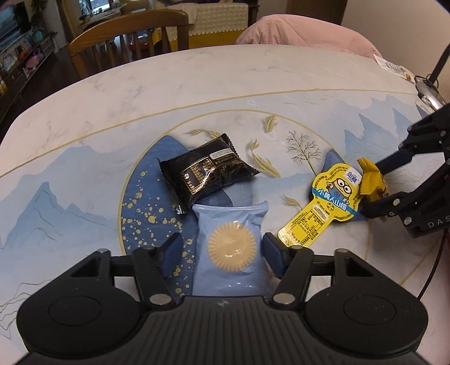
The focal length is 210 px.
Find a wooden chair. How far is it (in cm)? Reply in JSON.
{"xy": [133, 24], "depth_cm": 52.3}
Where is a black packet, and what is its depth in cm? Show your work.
Location: (205, 174)
Edges: (169, 187), (240, 158)
Size in pixels = sqrt((240 - 169)^2 + (187 - 158)^2) = 77 px
Actual size: about 6.7 cm
Distance = focal length * actual size / size in pixels = 210 * 6.7 / 77 = 18.3 cm
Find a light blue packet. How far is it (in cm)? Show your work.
Location: (231, 252)
Edges: (196, 249), (260, 248)
Size in pixels = sqrt((260 - 196)^2 + (249 - 248)^2) = 64 px
Actual size: about 4.6 cm
Distance = focal length * actual size / size in pixels = 210 * 4.6 / 64 = 15.1 cm
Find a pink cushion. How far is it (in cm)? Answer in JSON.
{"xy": [304, 30], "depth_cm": 48.8}
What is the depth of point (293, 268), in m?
0.081
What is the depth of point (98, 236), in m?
0.165
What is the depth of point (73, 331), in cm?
3.7
